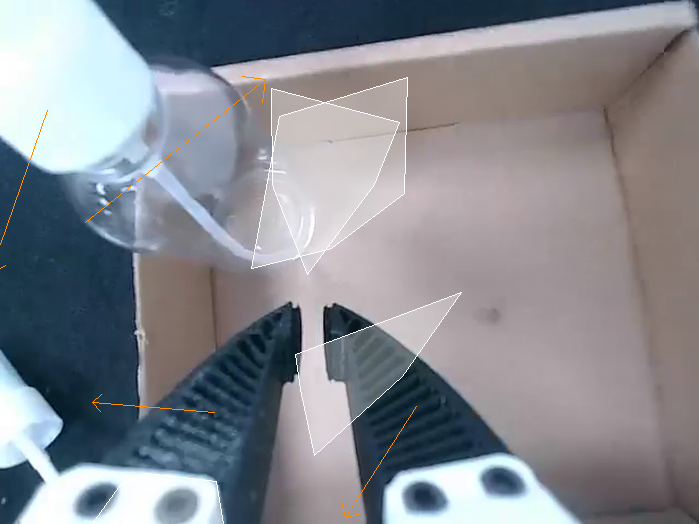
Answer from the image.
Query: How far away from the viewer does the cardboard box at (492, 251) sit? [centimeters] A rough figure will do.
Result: 18
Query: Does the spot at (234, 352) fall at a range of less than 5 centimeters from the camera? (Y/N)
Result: N
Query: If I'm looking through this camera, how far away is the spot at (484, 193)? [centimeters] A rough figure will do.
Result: 18
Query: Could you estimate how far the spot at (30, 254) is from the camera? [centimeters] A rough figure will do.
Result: 19
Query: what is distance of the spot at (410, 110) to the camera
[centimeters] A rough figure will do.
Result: 17
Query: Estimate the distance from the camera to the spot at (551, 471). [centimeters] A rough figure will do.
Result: 17
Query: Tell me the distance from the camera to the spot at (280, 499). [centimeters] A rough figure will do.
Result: 18
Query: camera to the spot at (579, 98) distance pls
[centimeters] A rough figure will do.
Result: 17
